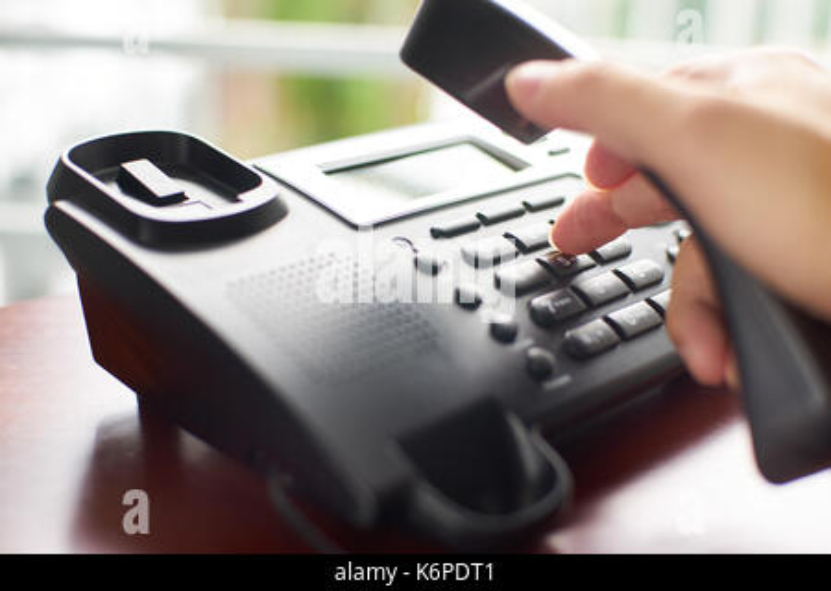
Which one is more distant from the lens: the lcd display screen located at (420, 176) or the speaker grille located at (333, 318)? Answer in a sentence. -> Given the lcd display screen located at (420, 176) and the speaker grille located at (333, 318), the farther one from the lens is the lcd display screen.
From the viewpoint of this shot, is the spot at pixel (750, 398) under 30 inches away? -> yes
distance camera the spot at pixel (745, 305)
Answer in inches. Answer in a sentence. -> The spot at pixel (745, 305) has a depth from the camera of 13.9 inches.
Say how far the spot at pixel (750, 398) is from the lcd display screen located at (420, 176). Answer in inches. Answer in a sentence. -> The actual distance between the spot at pixel (750, 398) and the lcd display screen located at (420, 176) is close to 5.3 inches.
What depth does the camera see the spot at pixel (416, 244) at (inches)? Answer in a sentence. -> The estimated depth of the spot at pixel (416, 244) from the camera is 15.9 inches.
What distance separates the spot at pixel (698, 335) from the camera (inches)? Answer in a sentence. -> The spot at pixel (698, 335) appears at a camera distance of 15.0 inches.
